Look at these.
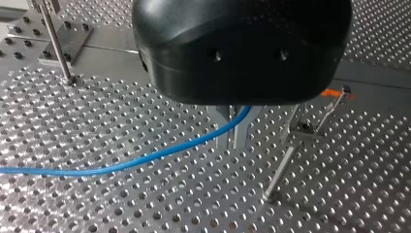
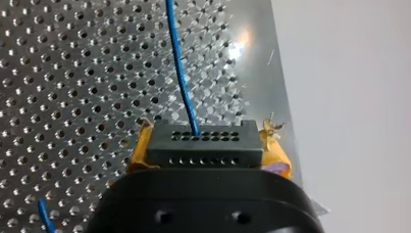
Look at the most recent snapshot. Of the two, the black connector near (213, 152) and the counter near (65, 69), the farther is the counter.
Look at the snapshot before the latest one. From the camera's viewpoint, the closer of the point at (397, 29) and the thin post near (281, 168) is the thin post near (281, 168).
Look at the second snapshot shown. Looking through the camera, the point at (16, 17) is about 0.320 m away.
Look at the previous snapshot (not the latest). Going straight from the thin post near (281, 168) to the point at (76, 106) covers 0.275 m.
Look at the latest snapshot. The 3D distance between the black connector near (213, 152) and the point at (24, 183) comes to 0.287 m.
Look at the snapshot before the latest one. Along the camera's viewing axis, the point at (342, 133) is 0.398 m out.
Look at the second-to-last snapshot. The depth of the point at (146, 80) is 0.436 m.
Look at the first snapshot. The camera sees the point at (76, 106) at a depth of 0.391 m.
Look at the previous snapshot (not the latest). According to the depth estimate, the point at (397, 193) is 0.346 m from the camera.
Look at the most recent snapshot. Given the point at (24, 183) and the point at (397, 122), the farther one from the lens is the point at (397, 122).
